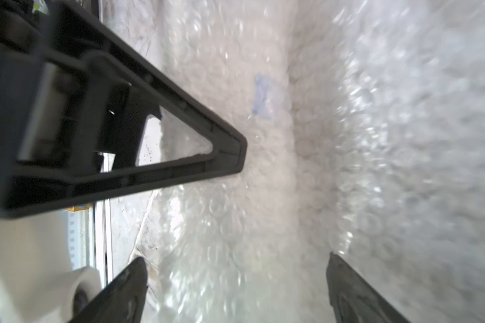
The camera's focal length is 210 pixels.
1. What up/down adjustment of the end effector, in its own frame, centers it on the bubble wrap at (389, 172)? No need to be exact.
You'd move 3 cm up.
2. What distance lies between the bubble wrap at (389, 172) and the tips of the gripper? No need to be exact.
The bubble wrap is 9 cm away.
